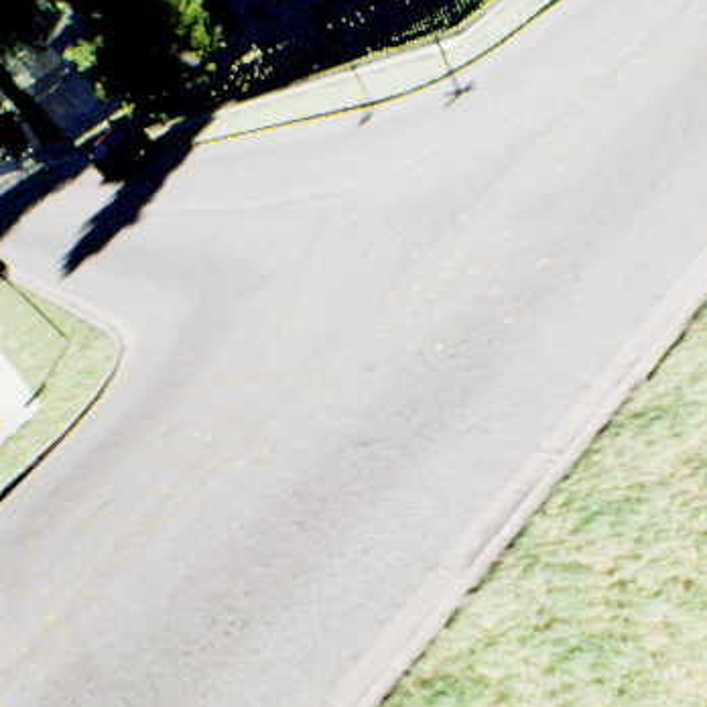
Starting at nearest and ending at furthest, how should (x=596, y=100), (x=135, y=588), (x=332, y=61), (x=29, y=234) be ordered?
(x=135, y=588) < (x=596, y=100) < (x=332, y=61) < (x=29, y=234)

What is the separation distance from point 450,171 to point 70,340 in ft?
31.8

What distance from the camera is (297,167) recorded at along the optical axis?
17.3m

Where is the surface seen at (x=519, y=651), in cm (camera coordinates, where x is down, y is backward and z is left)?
(200, -406, -111)

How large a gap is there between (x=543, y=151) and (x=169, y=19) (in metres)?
27.1

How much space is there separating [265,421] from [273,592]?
284 cm

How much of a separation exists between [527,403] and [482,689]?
282 centimetres

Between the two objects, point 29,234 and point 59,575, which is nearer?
point 59,575

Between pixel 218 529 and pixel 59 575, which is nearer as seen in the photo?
pixel 218 529

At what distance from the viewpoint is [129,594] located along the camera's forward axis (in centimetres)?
715

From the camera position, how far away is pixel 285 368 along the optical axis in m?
9.24

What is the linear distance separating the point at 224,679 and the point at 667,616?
12.2ft

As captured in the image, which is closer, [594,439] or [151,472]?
[594,439]

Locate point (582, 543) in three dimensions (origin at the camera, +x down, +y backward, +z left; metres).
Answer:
(1.38, -4.44, -1.66)

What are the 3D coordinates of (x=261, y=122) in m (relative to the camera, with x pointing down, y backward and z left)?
(-7.77, -24.10, 3.06)

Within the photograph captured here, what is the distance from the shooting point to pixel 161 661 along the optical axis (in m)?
6.04

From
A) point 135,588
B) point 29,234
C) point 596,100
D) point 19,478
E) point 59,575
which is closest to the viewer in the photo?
point 135,588

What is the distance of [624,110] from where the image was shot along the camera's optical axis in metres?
9.71

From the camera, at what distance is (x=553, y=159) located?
9.70m

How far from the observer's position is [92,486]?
9.70m

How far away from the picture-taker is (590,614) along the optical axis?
3.99 metres

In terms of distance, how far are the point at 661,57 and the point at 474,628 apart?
9.73 meters

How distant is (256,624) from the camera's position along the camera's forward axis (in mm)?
5736
